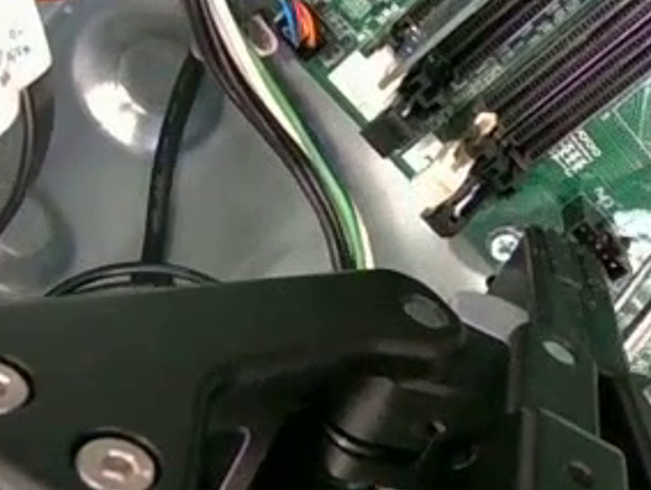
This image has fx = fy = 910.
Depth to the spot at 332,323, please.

4.1 inches

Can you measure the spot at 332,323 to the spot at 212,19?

3.3 inches

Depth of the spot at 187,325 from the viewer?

3.7 inches

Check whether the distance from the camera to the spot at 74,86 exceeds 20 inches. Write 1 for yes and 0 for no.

0

